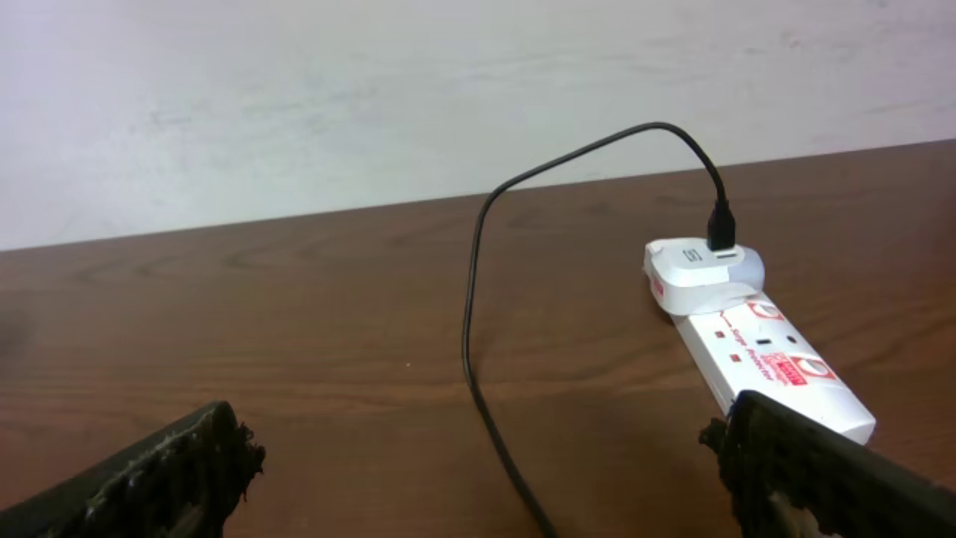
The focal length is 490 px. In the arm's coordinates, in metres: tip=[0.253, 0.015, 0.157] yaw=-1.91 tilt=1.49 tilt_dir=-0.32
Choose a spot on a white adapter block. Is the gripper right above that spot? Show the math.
White adapter block: at (752, 351)
Spot straight below the gripper: below the image
Error right in the image ≈ 0.150 m
Error up in the image ≈ 0.169 m
Image right, in the arm's axes = (cos(yaw), sin(yaw)) = (cos(-1.91), sin(-1.91)) = (-0.333, -0.943)
Image up, in the arm's axes = (-sin(yaw), cos(yaw)) = (0.943, -0.333)
Move = error right × image right + error up × image up = 0.150 × (-0.333, -0.943) + 0.169 × (0.943, -0.333) = (0.109, -0.198) m
Goal = tip + move = (0.253, 0.015) + (0.109, -0.198) = (0.362, -0.183) m
Distance to move = √(0.109² + (-0.198)²) = 0.226 m
Lined up (within 0.02 m)? 0.226 ≥ 0.02, so no
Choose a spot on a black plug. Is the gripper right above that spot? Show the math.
Black plug: at (722, 224)
Spot straight below the gripper: below the image
Error right in the image ≈ 0.157 m
Error up in the image ≈ 0.239 m
Image right, in the arm's axes = (cos(yaw), sin(yaw)) = (cos(-1.91), sin(-1.91)) = (-0.333, -0.943)
Image up, in the arm's axes = (-sin(yaw), cos(yaw)) = (0.943, -0.333)
Move = error right × image right + error up × image up = 0.157 × (-0.333, -0.943) + 0.239 × (0.943, -0.333) = (0.173, -0.228) m
Goal = tip + move = (0.253, 0.015) + (0.173, -0.228) = (0.426, -0.213) m
Distance to move = √(0.173² + (-0.228)²) = 0.286 m
Lined up (within 0.02 m)? 0.286 ≥ 0.02, so no
